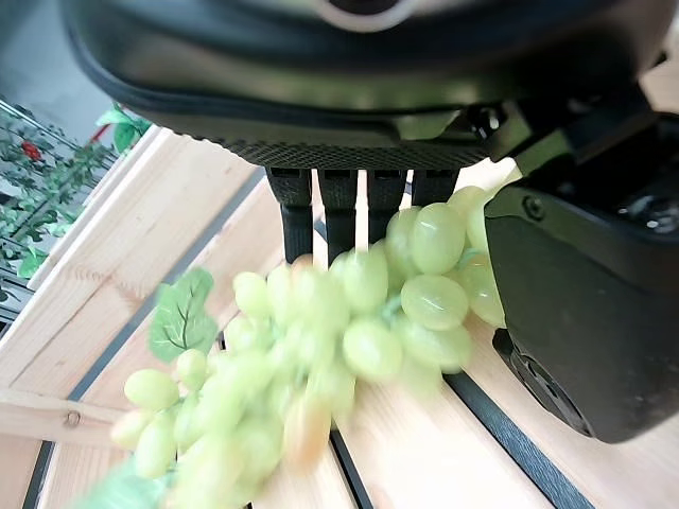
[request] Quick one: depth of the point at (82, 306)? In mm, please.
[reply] 252 millimeters
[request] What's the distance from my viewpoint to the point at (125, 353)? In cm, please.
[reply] 27.2 centimeters
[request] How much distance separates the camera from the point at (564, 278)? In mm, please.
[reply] 63 millimeters
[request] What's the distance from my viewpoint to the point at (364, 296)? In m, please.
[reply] 0.114 meters
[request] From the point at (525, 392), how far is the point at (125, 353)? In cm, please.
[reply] 30.3 centimeters
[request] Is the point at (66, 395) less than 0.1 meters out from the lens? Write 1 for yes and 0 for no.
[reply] 0
